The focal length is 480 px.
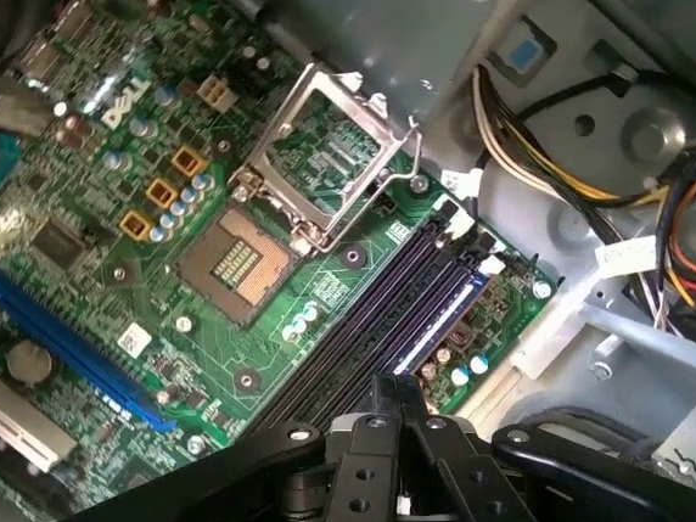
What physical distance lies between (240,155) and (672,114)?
197 mm

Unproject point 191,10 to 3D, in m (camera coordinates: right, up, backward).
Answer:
(-0.068, 0.109, -0.209)

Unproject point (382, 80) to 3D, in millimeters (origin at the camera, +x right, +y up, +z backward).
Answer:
(12, 64, -170)

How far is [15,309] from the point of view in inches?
8.42

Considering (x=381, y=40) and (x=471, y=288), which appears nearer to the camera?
(x=381, y=40)

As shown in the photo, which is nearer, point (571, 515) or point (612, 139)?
point (571, 515)

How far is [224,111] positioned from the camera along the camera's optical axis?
20.9 centimetres

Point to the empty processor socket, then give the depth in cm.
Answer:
(246, 259), 21.6 cm

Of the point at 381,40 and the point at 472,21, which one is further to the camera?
the point at 381,40

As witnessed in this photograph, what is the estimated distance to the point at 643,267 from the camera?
182mm

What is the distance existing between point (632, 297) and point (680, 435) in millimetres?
63

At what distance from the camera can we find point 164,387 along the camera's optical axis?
22.0 centimetres

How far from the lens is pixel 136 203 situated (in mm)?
216

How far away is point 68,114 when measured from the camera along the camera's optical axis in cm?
21.4

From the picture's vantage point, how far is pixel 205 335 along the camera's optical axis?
22.0 centimetres

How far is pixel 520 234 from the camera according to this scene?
22.0cm

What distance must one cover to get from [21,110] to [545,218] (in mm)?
232

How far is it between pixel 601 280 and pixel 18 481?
11.08 inches
